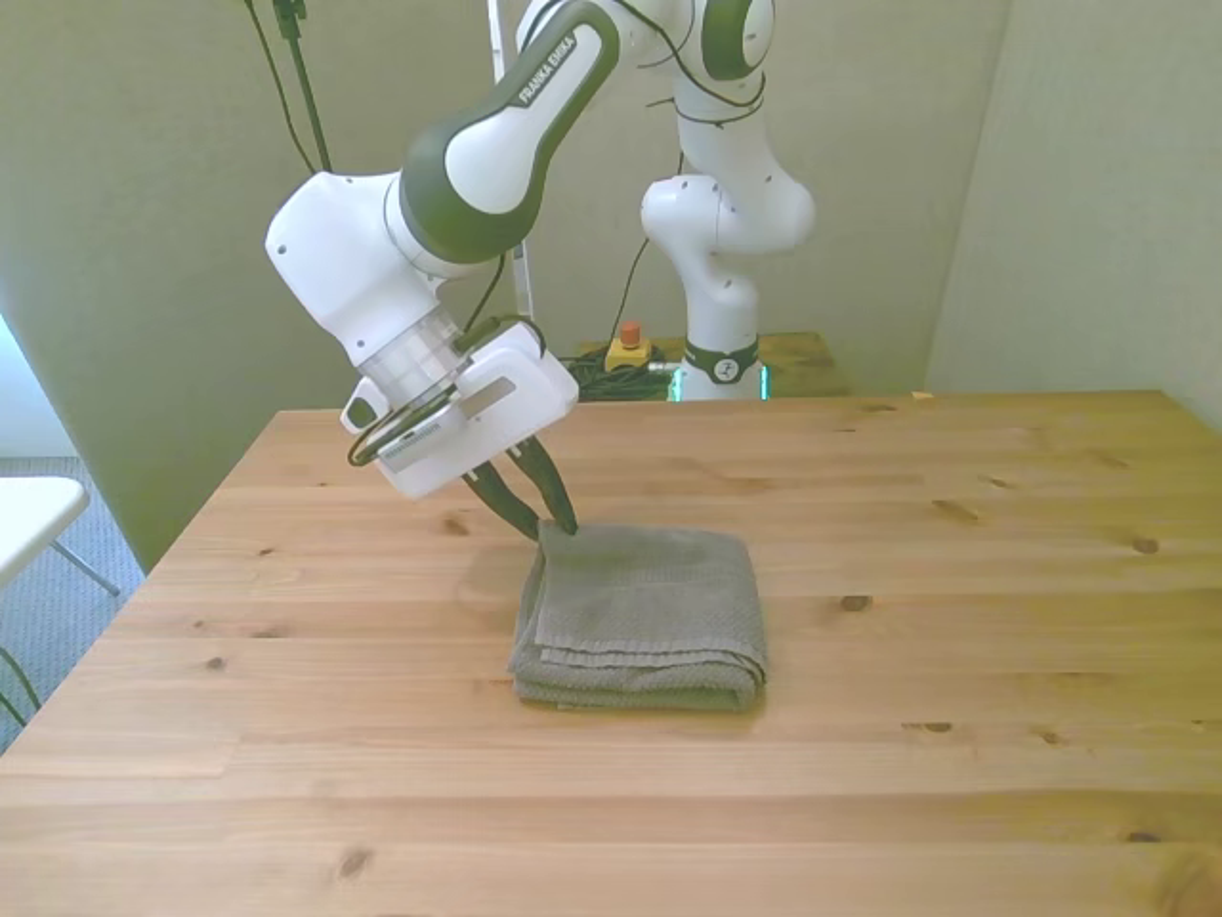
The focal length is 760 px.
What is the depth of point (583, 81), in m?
0.589
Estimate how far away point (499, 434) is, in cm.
62.4
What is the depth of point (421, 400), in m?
0.612
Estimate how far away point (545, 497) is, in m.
0.657
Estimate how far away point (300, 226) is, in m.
0.549
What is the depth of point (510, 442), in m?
0.635
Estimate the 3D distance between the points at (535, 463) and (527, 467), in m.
0.009
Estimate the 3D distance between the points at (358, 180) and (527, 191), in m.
0.147
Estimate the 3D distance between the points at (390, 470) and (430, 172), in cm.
27.1
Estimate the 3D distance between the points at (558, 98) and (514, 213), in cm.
11.0
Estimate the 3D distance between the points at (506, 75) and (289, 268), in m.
0.215
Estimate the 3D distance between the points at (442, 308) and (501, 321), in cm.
5.9
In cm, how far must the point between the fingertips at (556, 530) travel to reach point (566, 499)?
3.6
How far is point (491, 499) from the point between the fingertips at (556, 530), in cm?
6.5
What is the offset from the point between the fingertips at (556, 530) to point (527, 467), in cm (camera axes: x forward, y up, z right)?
-4.5, 5.8, -2.1
